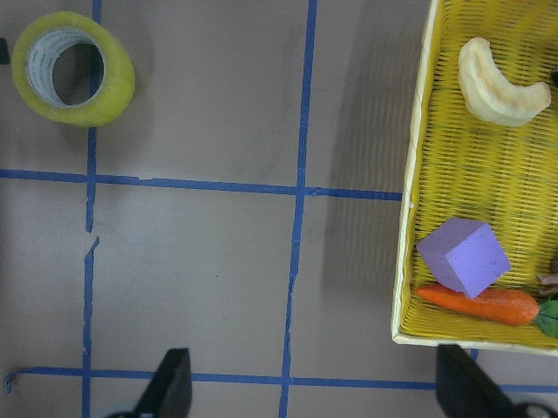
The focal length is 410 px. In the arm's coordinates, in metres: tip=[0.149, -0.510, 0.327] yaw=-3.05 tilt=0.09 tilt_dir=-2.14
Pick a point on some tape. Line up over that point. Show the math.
Tape: pixel (55, 32)
Spot straight below the gripper: (279, 249)
Offset right in the image ≈ -0.225 m
Offset up in the image ≈ 0.238 m
Image right, in the arm's axes = (cos(yaw), sin(yaw)) = (cos(-3.05), sin(-3.05)) = (-0.996, -0.091)
Image up, in the arm's axes = (-sin(yaw), cos(yaw)) = (0.091, -0.996)
Move = offset right × image right + offset up × image up = -0.225 × (-0.996, -0.091) + 0.238 × (0.091, -0.996) = (0.246, -0.217) m
Target = tip + move = (0.149, -0.510) + (0.246, -0.217) = (0.395, -0.727) m
Length of the move = √(0.246² + (-0.217)²) = 0.328 m
Lined up already (within 0.02 m)? 0.328 ≥ 0.02, so no
